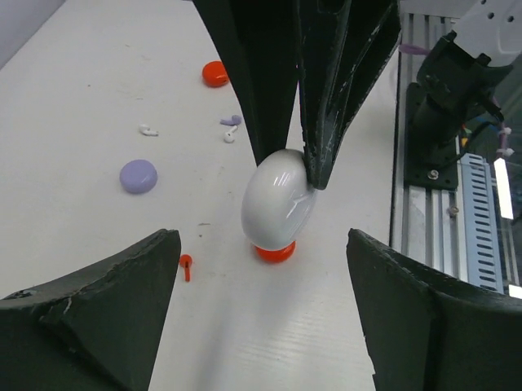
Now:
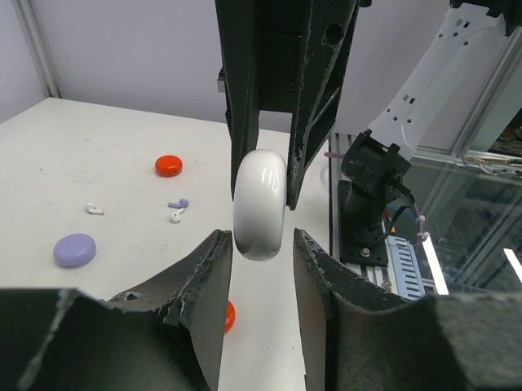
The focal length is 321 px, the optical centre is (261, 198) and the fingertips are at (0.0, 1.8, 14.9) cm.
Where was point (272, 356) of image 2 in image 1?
[330, 282]
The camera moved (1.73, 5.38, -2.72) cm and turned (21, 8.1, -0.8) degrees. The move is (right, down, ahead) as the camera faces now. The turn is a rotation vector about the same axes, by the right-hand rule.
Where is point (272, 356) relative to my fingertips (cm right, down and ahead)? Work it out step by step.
Match in image 1: (330, 282)
Lens distortion: small
Corrected for the turn = (330, 282) rotated by (-21, -8.1, 0.8) degrees = (289, 425)
Shift in y = 425 - 356 = 69 px
Pixels from centre = 425 - 198 = 227 px
Depth = (focal length · move down - pixels from centre · move ahead) / shift = (321 · 5.38 - 227 · (-2.72)) / 69 = (1726.98 - (-617.44)) / 69 = 2344.42 / 69 = 34.0 cm
Right of the camera = (x - centre x) · depth / focal length = (272 - 261) · 34.0 / 321 = 1.2 cm
Down from the camera = (y - centre y) · depth / focal length = (356 - 198) · 34.0 / 321 = 16.7 cm
Offset = (right, down, depth) - fingertips = (1.2, 16.7, 34.0) - (0.0, 1.8, 14.9) = (1.2, 14.9, 19.1) cm
Is that point where the fingertips would close? no
